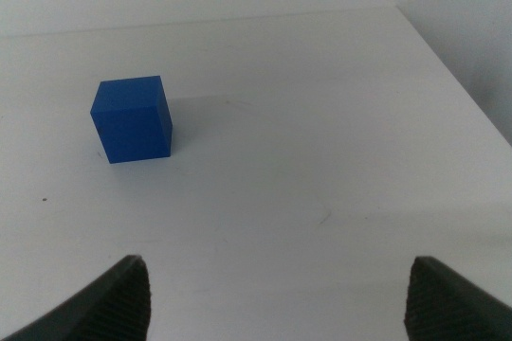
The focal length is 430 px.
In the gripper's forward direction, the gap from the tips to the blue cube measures 23.2cm.
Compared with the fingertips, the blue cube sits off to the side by 10.7cm left.
